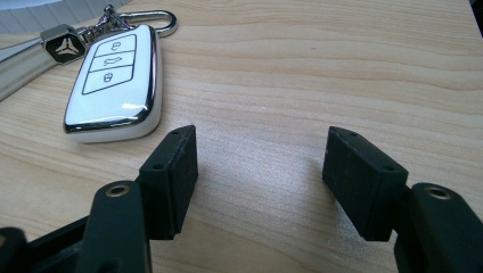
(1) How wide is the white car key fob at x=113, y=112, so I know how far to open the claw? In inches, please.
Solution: 1.5
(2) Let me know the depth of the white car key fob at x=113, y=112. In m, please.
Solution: 0.104
